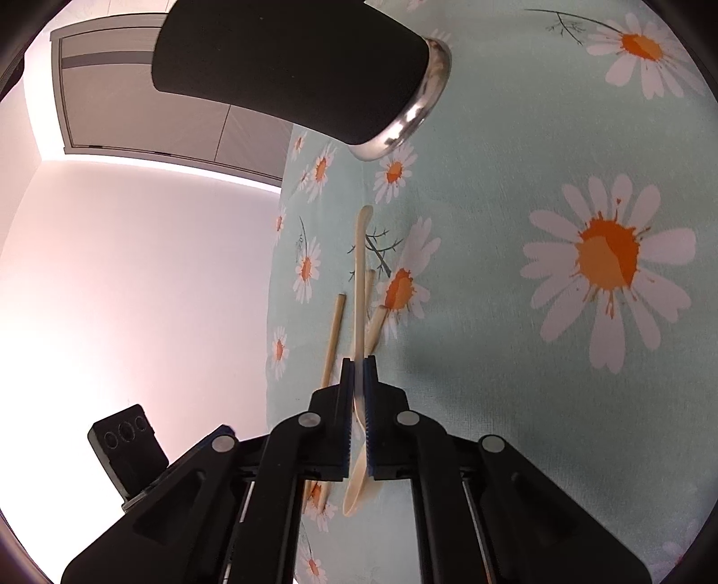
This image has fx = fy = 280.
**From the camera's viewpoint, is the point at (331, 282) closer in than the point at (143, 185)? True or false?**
true

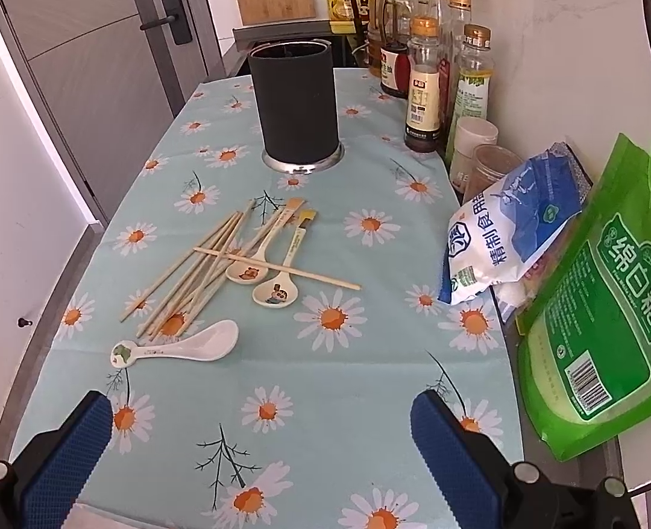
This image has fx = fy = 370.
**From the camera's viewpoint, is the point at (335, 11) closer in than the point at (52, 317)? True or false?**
true

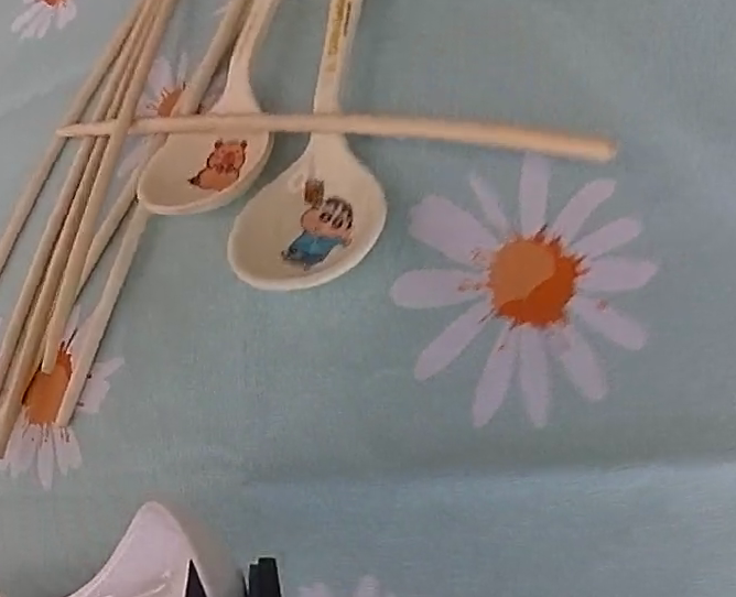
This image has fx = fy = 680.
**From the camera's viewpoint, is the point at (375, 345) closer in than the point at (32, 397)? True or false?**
true

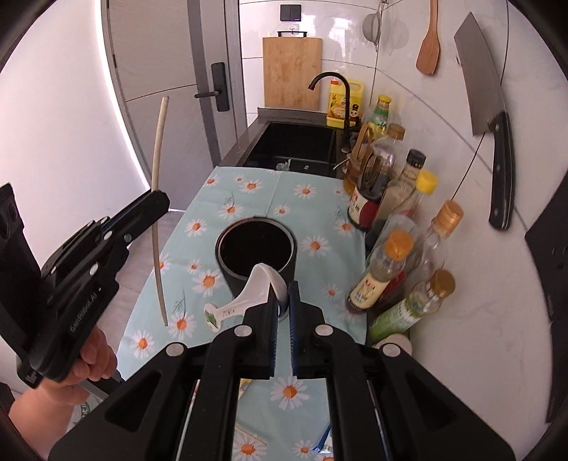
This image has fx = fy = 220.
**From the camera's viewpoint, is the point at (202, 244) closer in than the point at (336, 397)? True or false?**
false

